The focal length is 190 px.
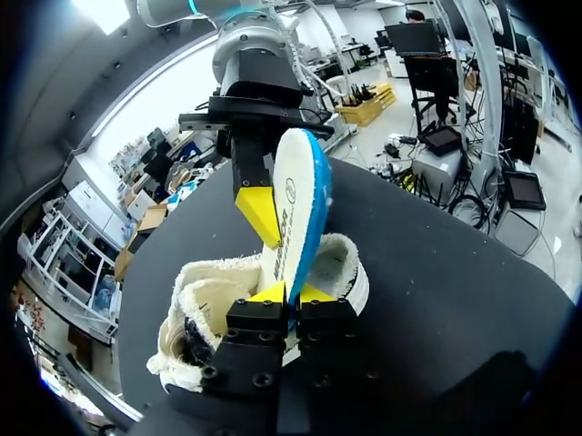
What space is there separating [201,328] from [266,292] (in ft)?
0.151

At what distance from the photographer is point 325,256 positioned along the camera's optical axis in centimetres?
16.5

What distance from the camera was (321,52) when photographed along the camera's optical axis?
403.0cm

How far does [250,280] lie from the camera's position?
141 millimetres

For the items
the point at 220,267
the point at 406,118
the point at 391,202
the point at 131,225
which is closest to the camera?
the point at 220,267

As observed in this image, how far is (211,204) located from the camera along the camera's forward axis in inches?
16.44

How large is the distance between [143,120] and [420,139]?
5.004m

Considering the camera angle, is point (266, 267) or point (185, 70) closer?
point (266, 267)

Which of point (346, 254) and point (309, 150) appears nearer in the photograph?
point (309, 150)

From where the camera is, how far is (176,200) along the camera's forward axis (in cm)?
117.2

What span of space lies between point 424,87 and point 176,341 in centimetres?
203.6

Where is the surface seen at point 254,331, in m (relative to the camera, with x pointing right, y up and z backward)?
(-0.017, -0.053, -0.073)

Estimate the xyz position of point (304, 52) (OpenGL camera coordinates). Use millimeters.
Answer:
(93, 1335, -1177)

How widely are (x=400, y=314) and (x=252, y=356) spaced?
129 millimetres

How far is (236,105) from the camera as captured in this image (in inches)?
4.86

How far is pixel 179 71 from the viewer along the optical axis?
2.916 metres

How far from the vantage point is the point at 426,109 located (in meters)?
1.415

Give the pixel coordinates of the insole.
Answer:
(296,201)
